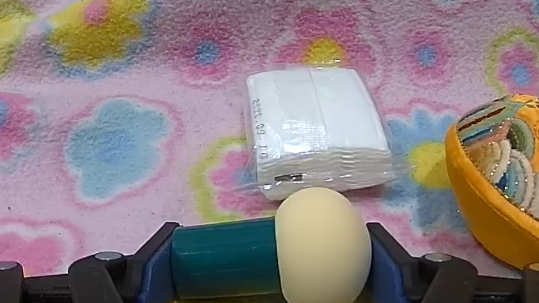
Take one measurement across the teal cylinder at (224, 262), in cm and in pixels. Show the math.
True size ≈ 2.1 cm
Edge pixels: (221, 223), (228, 297)
Size in pixels = √((228 − 221)² + (297 − 223)²) = 74 px
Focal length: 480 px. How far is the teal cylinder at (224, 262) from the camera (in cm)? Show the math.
Depth = focal length × true size ÷ size in pixels = 480 × 2.1 ÷ 74 = 13.6 cm
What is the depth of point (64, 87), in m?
0.213
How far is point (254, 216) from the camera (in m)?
0.169
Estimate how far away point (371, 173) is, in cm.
17.1
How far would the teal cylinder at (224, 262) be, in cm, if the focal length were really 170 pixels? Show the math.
Depth = focal length × true size ÷ size in pixels = 170 × 2.1 ÷ 74 = 4.8 cm
